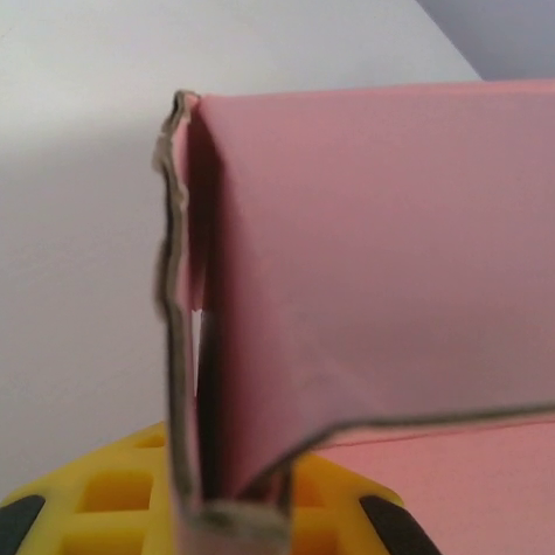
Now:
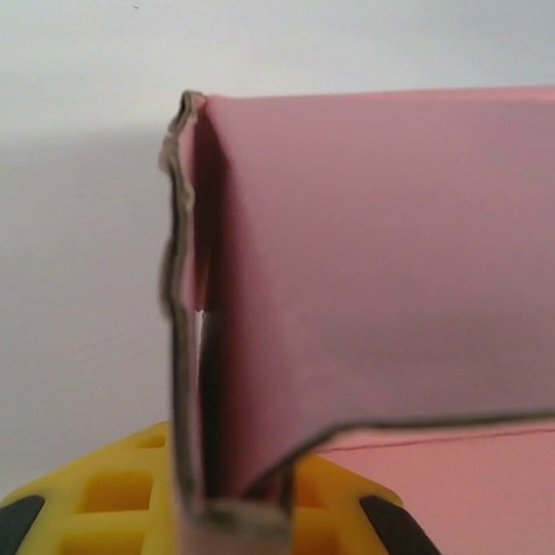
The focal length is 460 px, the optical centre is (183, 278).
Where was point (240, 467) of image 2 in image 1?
on the gripper
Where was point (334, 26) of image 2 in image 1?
out of view
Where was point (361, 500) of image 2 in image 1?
on the gripper
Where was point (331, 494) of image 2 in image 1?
on the gripper
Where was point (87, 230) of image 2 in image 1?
out of view
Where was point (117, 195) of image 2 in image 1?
out of view
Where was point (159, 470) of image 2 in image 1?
on the gripper
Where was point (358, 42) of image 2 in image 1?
out of view
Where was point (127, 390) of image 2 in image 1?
out of view
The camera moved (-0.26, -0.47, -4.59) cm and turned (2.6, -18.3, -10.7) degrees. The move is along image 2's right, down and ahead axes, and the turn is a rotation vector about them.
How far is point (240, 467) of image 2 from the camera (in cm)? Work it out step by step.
Same point in image 1: it moves with the camera, so can't triangulate
Estimated depth ≈ 7.3 cm
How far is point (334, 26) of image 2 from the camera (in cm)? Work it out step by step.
Same point in image 1: out of view, so can't triangulate
Estimated depth ≈ 33.4 cm
